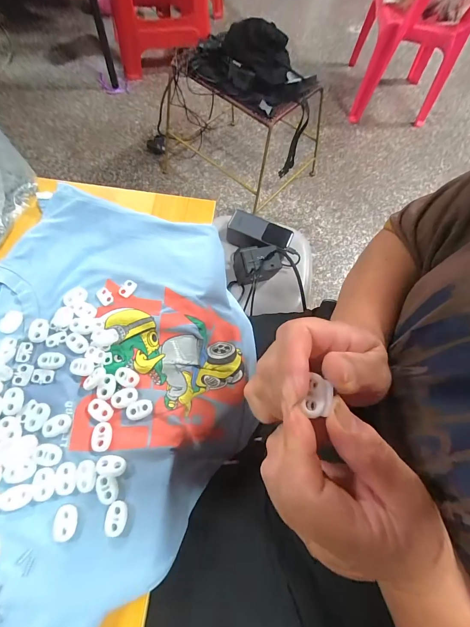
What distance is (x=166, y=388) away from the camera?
0.881ft

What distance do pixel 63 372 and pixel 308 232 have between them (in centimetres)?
91.4

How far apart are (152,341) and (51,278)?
12.5cm

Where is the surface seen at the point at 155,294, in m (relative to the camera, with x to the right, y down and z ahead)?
(-0.083, -0.020, 0.300)

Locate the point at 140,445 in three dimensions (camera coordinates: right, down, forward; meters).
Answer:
(-0.079, 0.109, 0.247)

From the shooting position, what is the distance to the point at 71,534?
8.76 inches

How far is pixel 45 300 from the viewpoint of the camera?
0.286m

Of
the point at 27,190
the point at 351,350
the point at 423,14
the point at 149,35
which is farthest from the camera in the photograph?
the point at 149,35

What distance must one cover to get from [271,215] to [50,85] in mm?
1263

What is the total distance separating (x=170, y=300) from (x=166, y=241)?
0.073m

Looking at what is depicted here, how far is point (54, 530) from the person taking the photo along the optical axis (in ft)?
0.730

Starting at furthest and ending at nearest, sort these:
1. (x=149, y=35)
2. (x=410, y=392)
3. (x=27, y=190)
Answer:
1. (x=149, y=35)
2. (x=27, y=190)
3. (x=410, y=392)

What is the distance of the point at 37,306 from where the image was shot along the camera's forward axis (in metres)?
0.283

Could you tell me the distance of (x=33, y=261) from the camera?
298mm

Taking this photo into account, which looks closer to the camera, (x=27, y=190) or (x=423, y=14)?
(x=27, y=190)

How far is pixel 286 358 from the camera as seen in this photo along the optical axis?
0.150 metres

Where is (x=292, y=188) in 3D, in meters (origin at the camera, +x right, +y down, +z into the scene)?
(0.214, -0.473, 1.075)

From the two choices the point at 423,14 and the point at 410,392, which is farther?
the point at 423,14

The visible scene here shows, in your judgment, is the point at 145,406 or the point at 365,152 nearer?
the point at 145,406

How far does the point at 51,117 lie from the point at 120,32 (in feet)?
1.814

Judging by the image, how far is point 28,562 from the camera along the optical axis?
8.52 inches

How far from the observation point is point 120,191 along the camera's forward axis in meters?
0.353

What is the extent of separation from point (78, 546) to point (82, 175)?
1218 mm
